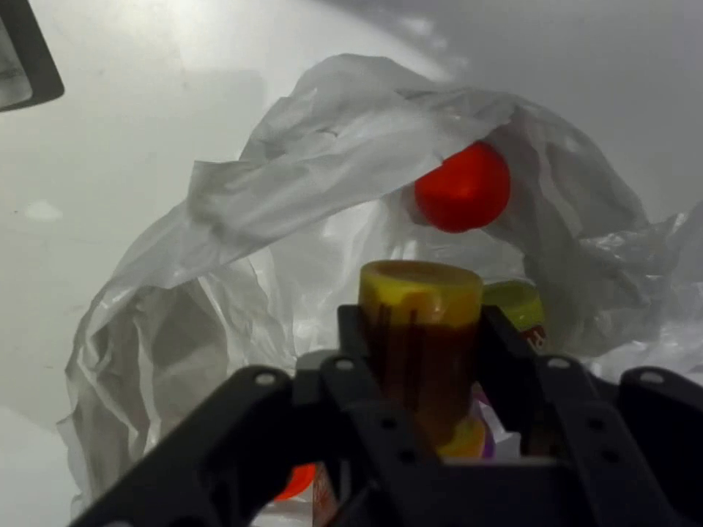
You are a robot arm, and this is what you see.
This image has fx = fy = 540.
(1) What distance separates the yellow-ended can located at (419, 293) from the camera?
(A) 29.6 cm (B) 7.2 cm (C) 14.6 cm
Solution: C
(2) I need to know if the point at (565, 77) is closer than 70 cm to the camera.
(A) Yes (B) No
Solution: A
(3) camera to the point at (18, 233) distance pls
(A) 28.6 cm (B) 16.1 cm (C) 50.9 cm (D) 90.7 cm
Solution: A
(4) Please tell me the depth of the point at (290, 36) as seen from the camera.
(A) 17.8 cm (B) 35.2 cm (C) 25.1 cm (D) 12.7 cm
Solution: C
